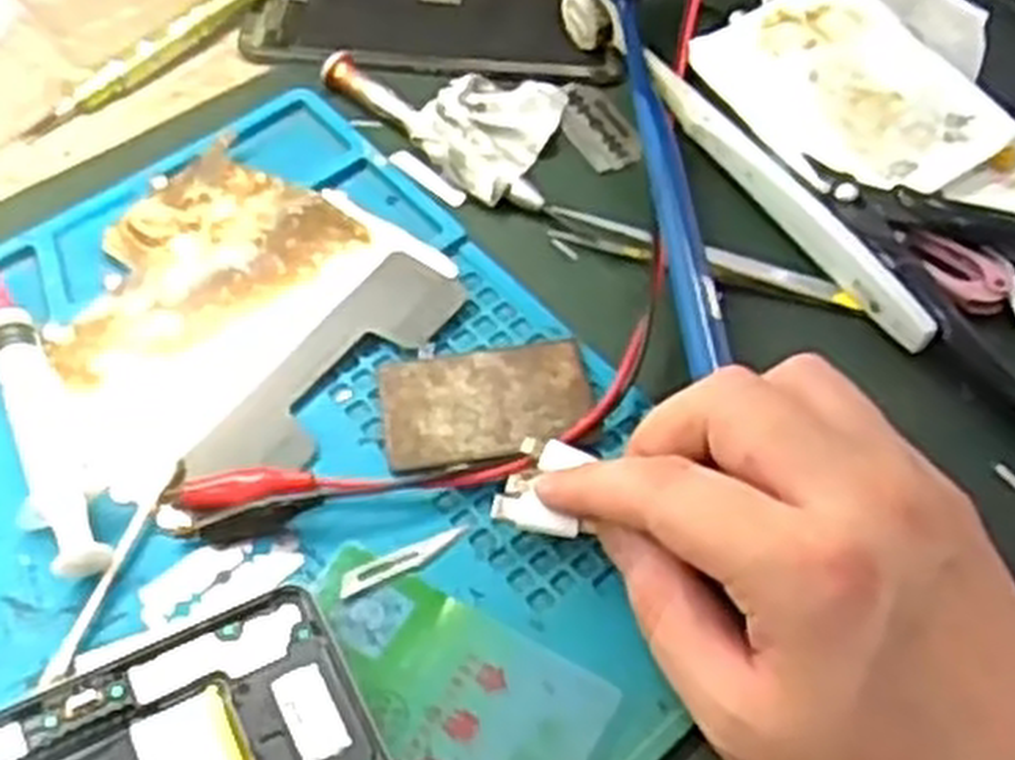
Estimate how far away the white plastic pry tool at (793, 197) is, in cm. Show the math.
Edges: (644, 56), (931, 344)
Real size across the line of sight ≈ 13.2 cm
Size in pixels = √((931 − 644)² + (344 − 56)²) = 407 px
Focal length ≈ 1210 px
Distance from the camera = focal length × real size ÷ size in pixels = 1210 × 13.2 ÷ 407 = 39.2 cm
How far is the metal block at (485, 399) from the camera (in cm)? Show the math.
Edges: (381, 421), (593, 393)
Real size across the line of sight ≈ 6.2 cm
Size in pixels = √((593 − 381)² + (421 − 393)²) = 214 px
Distance from the camera = focal length × real size ÷ size in pixels = 1210 × 6.2 ÷ 214 = 35.1 cm
